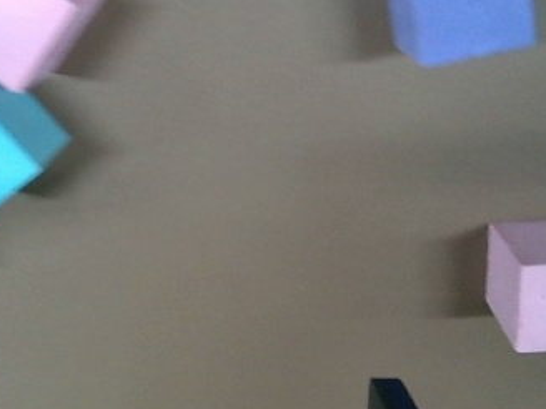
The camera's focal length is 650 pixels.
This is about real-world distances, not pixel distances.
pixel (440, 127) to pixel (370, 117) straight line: 4.4 cm.
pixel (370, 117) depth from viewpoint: 40.4 cm.
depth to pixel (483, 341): 47.0 cm.
